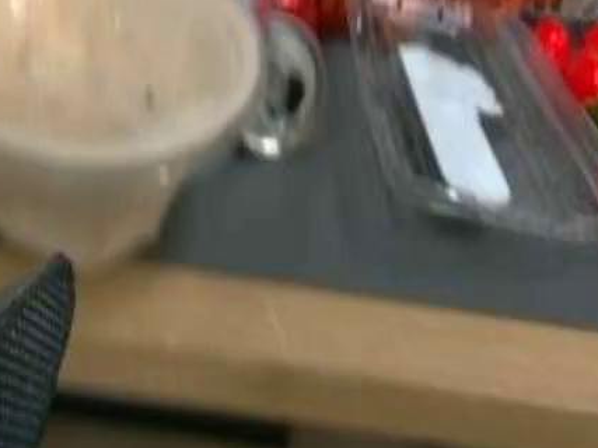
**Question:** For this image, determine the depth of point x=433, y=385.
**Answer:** about 237 mm

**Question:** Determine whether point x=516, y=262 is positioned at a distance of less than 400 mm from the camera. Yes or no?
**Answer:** yes

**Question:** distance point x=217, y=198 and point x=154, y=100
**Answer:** about 42 mm

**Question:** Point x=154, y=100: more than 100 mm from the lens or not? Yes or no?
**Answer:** yes

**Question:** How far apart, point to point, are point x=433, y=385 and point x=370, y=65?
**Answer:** about 146 mm

